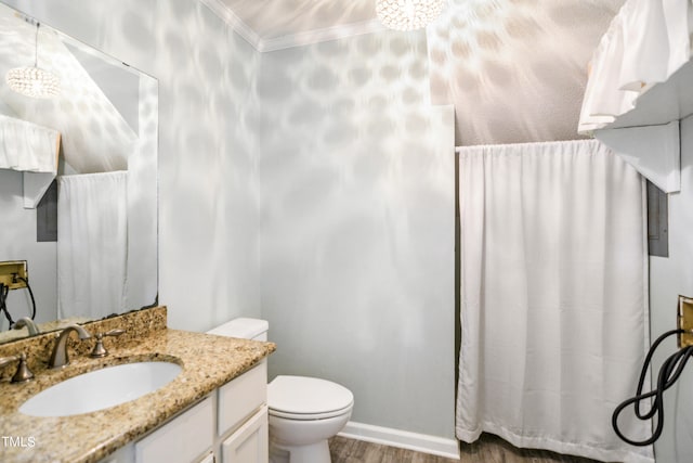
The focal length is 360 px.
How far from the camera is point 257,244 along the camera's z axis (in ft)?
8.13

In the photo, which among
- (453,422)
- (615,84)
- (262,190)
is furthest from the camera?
(262,190)

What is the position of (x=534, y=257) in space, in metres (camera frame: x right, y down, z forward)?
(1.13, 0.16, 2.18)

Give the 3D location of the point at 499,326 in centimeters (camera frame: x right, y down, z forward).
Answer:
(94, 58, 222)

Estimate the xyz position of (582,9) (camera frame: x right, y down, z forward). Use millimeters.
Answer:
(1062, -1001, 1633)

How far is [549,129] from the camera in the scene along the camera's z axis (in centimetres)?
211

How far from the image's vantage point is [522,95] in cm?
199

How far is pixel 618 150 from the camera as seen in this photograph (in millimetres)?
1607

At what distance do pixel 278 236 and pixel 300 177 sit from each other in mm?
429

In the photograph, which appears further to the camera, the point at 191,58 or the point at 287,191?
the point at 287,191

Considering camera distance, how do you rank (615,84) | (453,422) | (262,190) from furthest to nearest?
(262,190), (453,422), (615,84)

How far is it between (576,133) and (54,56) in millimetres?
2502

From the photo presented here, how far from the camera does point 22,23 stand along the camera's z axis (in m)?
1.20

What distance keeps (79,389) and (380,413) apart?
163cm

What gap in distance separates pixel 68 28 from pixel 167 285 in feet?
3.66

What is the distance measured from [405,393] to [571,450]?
0.97 metres

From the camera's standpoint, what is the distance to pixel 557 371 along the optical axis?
82.7 inches

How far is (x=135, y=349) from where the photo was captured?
4.59 ft

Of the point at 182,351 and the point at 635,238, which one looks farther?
the point at 635,238

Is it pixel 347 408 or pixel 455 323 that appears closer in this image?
pixel 347 408

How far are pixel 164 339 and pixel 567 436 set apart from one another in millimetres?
2232

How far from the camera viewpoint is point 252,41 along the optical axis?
2.40 m

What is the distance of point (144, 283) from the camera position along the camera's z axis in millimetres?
1620
